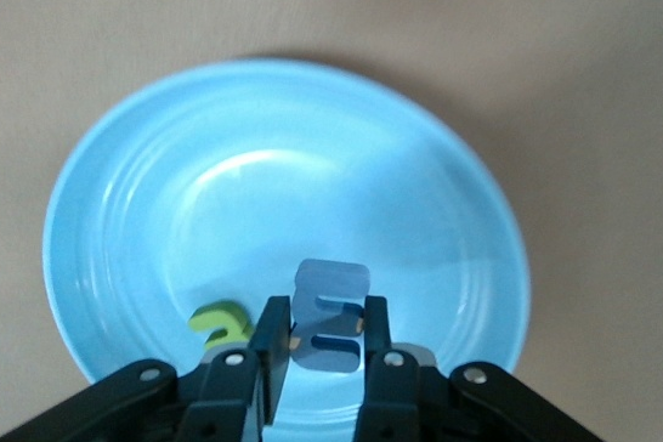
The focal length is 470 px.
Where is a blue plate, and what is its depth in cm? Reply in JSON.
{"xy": [236, 170], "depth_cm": 20.0}
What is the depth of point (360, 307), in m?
0.149
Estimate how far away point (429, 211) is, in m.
0.197
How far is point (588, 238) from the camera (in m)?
0.200
